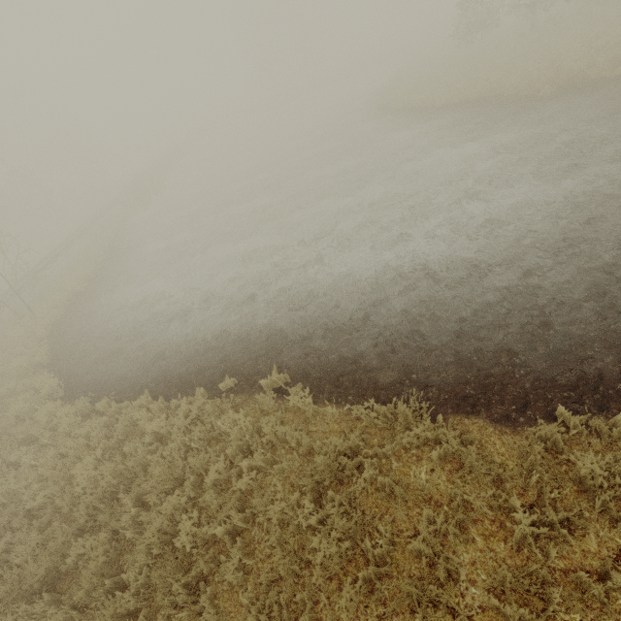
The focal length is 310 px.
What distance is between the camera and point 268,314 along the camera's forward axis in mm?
8914

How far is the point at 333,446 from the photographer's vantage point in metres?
4.97

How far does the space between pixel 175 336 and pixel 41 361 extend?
6.11m

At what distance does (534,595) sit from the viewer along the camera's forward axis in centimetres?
328

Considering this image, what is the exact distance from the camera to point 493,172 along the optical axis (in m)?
10.2

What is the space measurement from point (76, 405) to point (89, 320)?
21.2ft

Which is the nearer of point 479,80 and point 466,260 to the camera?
point 466,260

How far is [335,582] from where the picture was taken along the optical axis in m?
3.96

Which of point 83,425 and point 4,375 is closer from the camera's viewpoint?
point 83,425

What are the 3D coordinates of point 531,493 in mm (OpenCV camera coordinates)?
(2766, 2292, 3891)

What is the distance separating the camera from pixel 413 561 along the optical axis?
383 centimetres

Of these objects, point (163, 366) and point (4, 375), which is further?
point (4, 375)

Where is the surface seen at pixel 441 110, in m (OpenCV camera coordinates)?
(7.13, -10.94, 16.95)

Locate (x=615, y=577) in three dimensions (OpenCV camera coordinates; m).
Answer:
(2.96, 2.59, 3.01)

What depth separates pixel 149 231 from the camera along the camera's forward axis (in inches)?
834

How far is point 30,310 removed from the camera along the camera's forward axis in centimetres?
1558

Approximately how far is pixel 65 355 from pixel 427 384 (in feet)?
42.4

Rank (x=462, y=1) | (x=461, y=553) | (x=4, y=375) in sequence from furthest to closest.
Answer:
(x=462, y=1) → (x=4, y=375) → (x=461, y=553)

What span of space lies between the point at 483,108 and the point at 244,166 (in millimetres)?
18008

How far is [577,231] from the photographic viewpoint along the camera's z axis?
6922 mm

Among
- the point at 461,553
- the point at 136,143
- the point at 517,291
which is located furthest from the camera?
the point at 136,143
